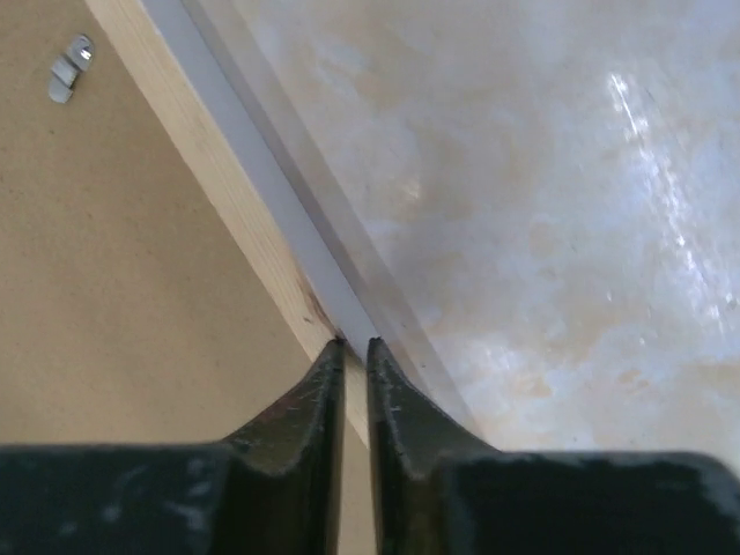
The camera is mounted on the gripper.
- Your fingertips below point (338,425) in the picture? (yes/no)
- no
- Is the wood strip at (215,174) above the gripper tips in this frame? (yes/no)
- yes
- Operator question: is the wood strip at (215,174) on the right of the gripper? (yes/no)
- no
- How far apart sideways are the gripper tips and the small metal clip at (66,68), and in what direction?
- 9.4 cm left
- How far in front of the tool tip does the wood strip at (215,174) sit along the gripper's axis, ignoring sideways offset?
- 4.3 cm
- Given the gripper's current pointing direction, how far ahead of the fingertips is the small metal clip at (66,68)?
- 7.4 cm
